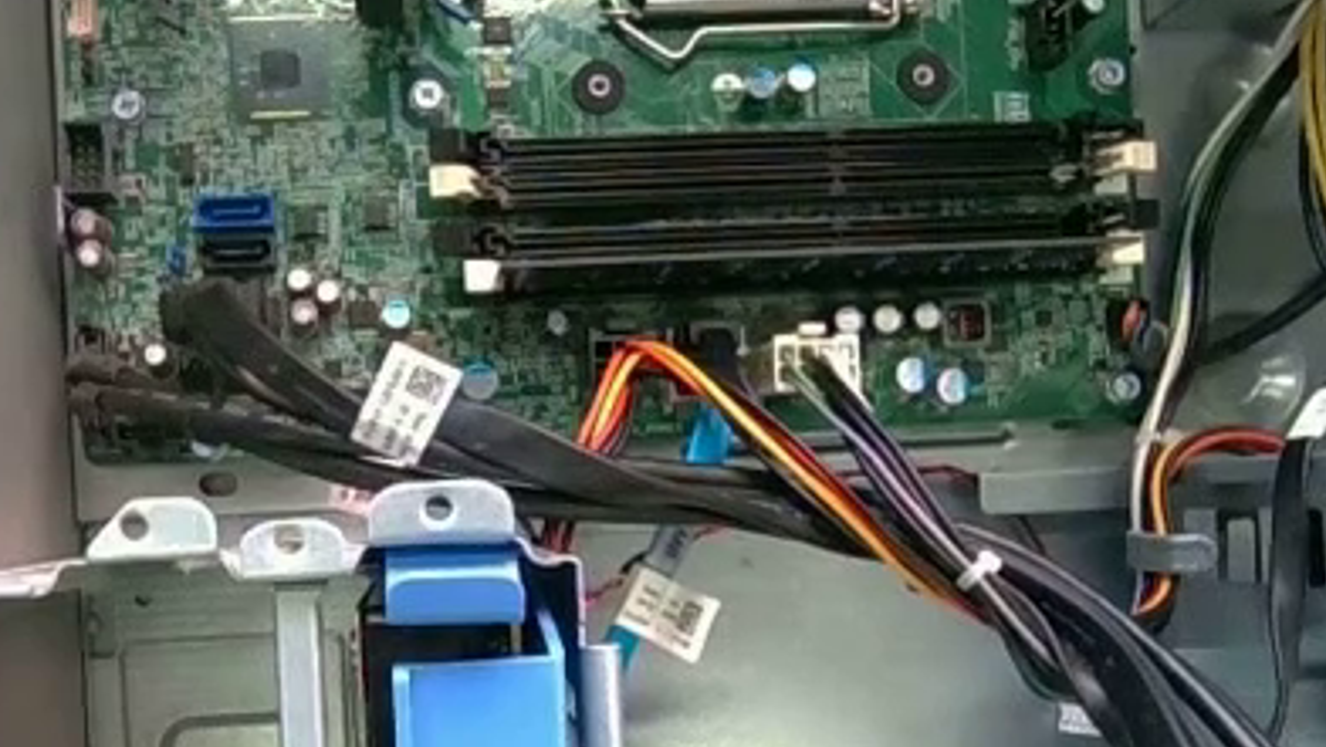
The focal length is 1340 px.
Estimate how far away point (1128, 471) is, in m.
0.318
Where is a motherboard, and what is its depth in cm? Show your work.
Location: (509, 35)
Endpoints: (59, 69), (1131, 69)
Size in the image = 1131 - 59 = 1072 px
Actual size ~ 24.6 cm
Depth = focal length * actual size / size in the image = 1340 * 24.6 / 1072 = 30.8 cm
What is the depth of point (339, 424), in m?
0.239
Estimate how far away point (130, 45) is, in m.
0.297
